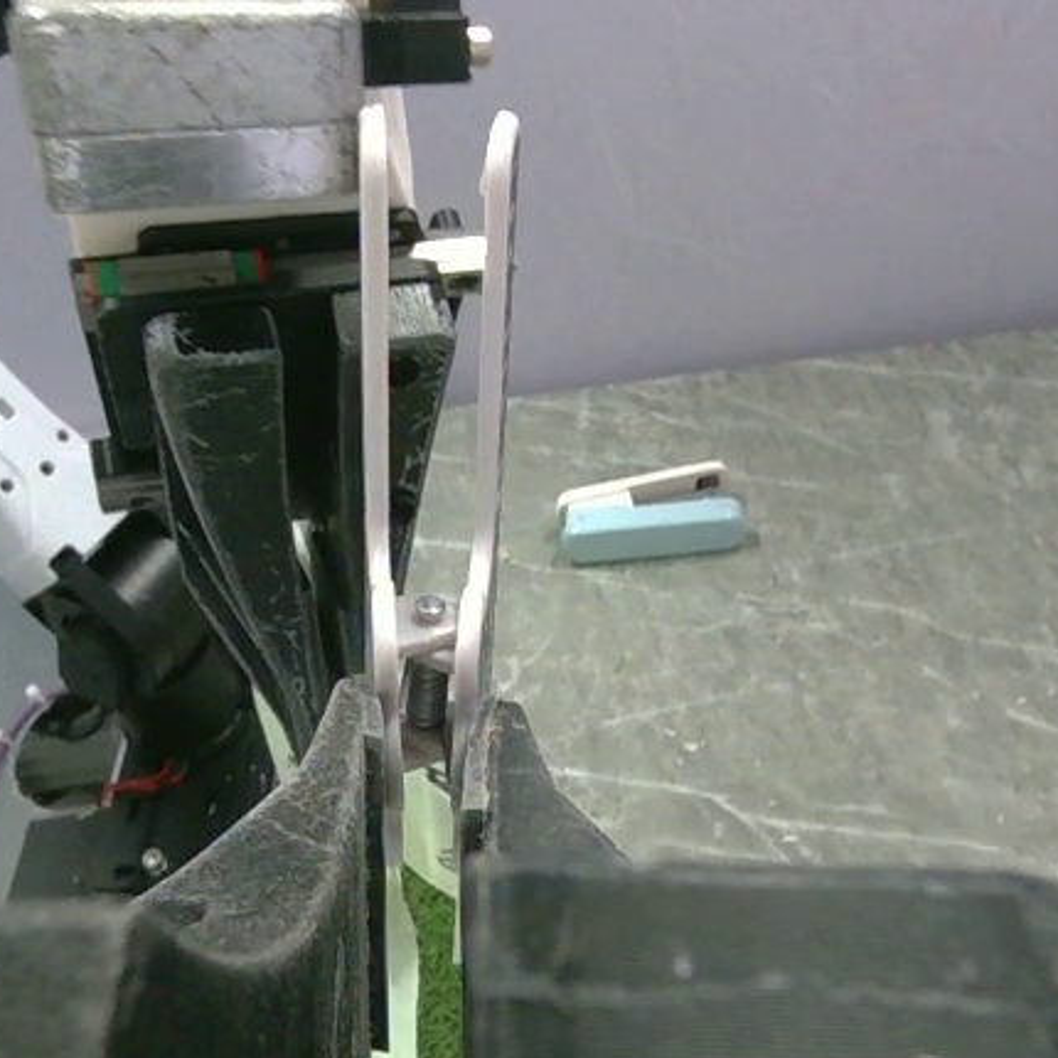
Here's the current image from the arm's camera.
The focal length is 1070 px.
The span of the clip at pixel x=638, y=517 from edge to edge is 4.8 cm.
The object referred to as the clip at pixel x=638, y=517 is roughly 10.3 cm long.
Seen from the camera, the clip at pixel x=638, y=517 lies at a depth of 61.1 cm.
